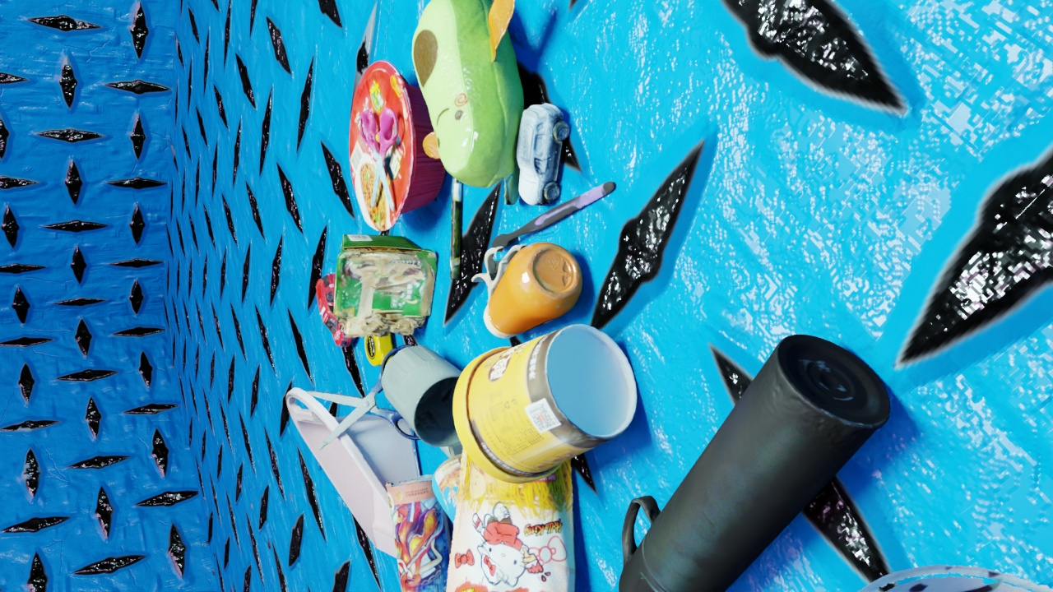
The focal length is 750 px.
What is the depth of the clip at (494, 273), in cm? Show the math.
Opposite edges: (522, 244), (487, 295)
Actual size ≈ 6.1 cm
Size in the image = √((522 − 487)² + (295 − 244)²) = 62 px
Depth = focal length × actual size / size in the image = 750 × 6.1 / 62 = 73.8 cm
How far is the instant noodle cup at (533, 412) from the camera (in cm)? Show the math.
Opposite edges: (456, 433), (635, 378)
Actual size ≈ 15.3 cm
Size in the image = √((635 − 456)² + (433 − 378)²) = 187 px
Depth = focal length × actual size / size in the image = 750 × 15.3 / 187 = 61.4 cm
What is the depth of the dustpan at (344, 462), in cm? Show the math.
Opposite edges: (288, 391), (396, 554)
Actual size ≈ 26.6 cm
Size in the image = √((396 − 288)² + (554 − 391)²) = 196 px
Depth = focal length × actual size / size in the image = 750 × 26.6 / 196 = 101.8 cm
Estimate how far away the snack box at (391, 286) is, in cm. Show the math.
Opposite edges: (334, 286), (434, 286)
Actual size ≈ 12.3 cm
Size in the image = 434 − 334 = 100 px
Depth = focal length × actual size / size in the image = 750 × 12.3 / 100 = 92.2 cm
